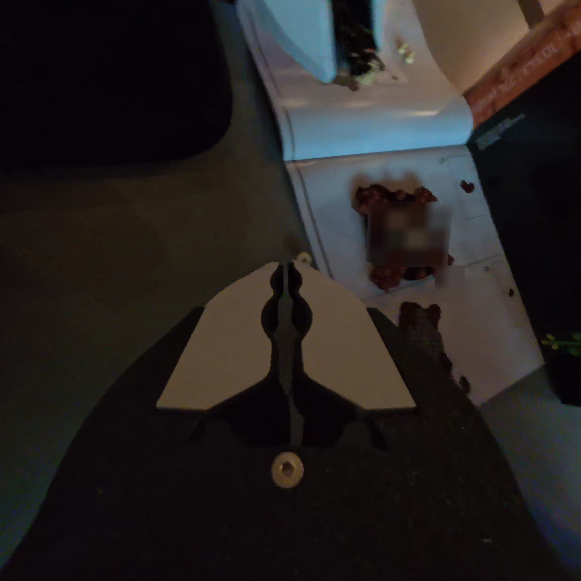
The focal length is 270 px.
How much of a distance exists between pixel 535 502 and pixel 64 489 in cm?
28.7

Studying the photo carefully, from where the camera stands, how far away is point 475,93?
217mm

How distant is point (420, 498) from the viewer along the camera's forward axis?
4.7cm

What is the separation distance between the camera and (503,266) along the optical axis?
22.6 centimetres

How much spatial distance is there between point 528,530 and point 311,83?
0.752ft

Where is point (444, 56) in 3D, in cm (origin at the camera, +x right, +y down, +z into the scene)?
(14.2, -21.9, 24.4)

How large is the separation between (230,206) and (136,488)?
137 mm

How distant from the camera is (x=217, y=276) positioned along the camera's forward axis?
0.147 meters

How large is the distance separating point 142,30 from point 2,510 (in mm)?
228

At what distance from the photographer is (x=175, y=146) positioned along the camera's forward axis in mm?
144

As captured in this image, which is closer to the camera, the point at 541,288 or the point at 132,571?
the point at 132,571

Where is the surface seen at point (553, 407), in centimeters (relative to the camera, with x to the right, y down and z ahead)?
(21.1, 9.3, 21.9)

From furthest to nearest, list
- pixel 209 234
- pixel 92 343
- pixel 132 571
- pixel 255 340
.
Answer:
pixel 209 234 > pixel 92 343 > pixel 255 340 > pixel 132 571

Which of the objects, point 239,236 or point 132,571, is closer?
point 132,571

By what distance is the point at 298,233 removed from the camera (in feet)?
0.549

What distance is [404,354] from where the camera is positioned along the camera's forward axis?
0.078 meters

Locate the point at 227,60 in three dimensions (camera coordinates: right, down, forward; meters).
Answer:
(-0.041, -0.149, 0.168)

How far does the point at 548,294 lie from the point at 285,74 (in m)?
0.253

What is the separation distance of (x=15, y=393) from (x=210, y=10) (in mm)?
227

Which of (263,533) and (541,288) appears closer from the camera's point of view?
(263,533)

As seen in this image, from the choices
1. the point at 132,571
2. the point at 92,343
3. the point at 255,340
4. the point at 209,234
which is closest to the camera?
the point at 132,571

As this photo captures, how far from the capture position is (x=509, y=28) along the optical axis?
0.291 m

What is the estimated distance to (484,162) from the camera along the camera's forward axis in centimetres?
22.4
